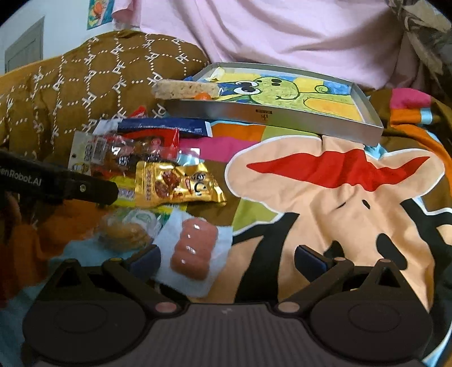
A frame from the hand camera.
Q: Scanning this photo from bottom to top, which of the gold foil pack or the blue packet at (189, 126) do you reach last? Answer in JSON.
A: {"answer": "the blue packet"}
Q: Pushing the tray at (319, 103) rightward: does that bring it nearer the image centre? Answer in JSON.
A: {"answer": "no"}
